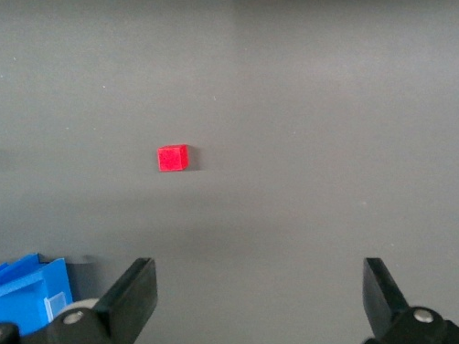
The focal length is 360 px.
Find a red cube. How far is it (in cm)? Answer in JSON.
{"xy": [173, 156], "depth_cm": 53.4}
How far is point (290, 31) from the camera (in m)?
0.544
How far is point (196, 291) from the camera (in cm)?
60.1
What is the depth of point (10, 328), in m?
0.101
